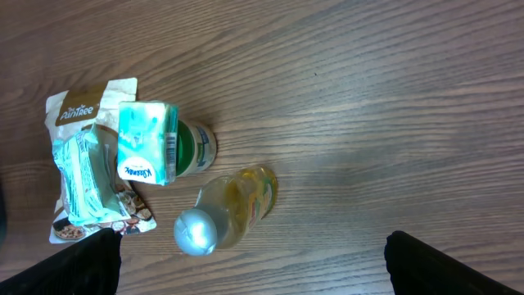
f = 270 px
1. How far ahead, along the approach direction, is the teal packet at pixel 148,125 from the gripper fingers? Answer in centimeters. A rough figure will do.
Around 15 cm forward.
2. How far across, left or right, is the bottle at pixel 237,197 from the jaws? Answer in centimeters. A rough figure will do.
Should be 2 cm left.
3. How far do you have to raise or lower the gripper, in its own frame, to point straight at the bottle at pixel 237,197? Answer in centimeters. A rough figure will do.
The TCP, moving up or down in the tool frame to center on the bottle at pixel 237,197, needs to go 5 cm down.
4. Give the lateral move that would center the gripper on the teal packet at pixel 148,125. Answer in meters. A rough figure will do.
Roughly 0.10 m left for the teal packet at pixel 148,125.
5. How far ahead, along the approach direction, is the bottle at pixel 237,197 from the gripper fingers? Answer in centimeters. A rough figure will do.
10 cm or so.
